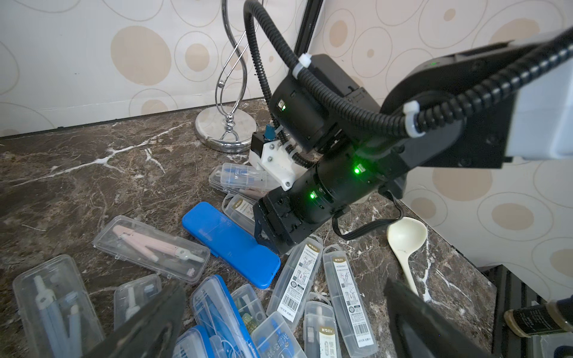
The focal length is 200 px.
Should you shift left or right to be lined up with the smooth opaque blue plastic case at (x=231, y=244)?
left
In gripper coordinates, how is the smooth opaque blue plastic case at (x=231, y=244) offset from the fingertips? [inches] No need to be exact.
left: 3, then down: 5, then forward: 6
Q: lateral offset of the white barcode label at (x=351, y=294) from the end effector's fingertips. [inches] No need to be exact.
right: 4
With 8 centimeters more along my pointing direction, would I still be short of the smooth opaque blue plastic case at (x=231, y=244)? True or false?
true
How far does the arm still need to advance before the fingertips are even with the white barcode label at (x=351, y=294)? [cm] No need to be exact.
13
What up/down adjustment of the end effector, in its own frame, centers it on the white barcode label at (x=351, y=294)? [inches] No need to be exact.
down: 7
